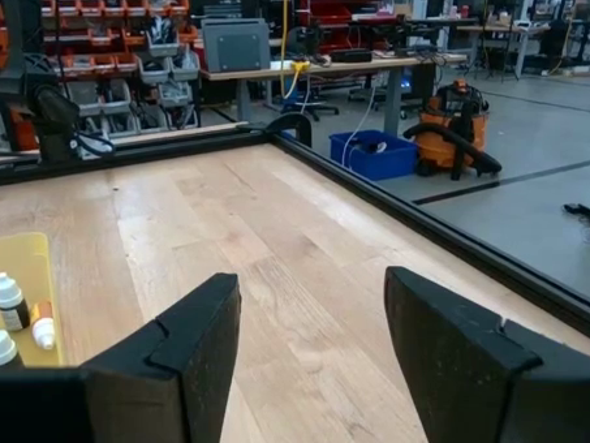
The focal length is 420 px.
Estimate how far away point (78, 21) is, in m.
2.02
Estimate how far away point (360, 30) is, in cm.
363.1
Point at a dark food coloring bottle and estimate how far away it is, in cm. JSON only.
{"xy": [12, 301], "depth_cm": 31.3}
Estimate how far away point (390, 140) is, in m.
2.88
